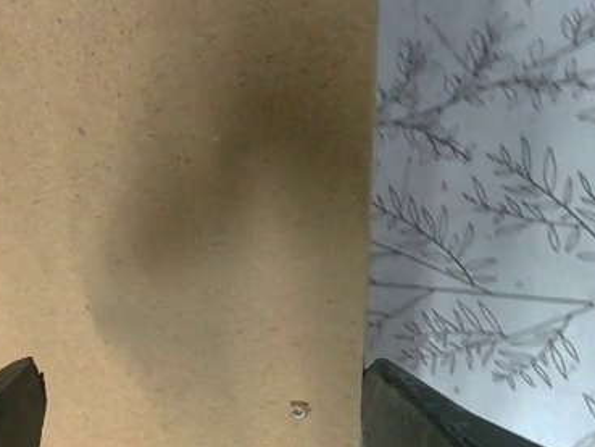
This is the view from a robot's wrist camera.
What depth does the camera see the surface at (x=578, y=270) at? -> About 180 mm.
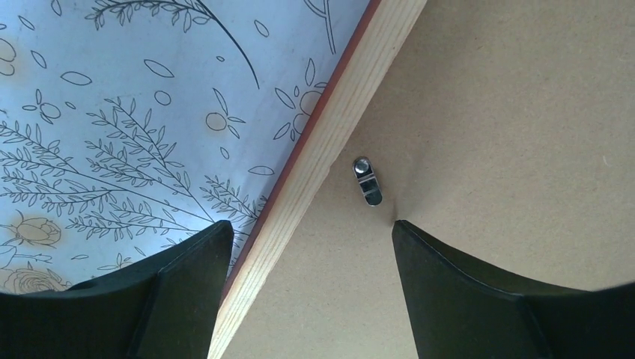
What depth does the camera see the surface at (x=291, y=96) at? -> About 133 mm.
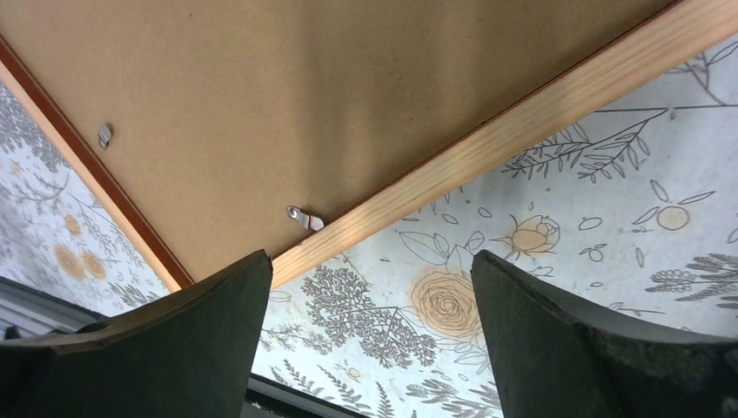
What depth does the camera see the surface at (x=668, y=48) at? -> About 106 mm.
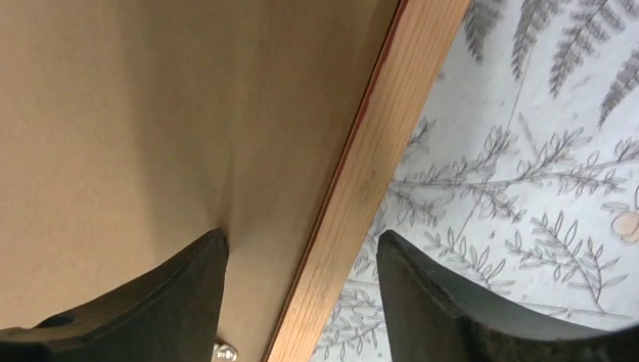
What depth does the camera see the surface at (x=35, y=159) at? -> About 140 mm.
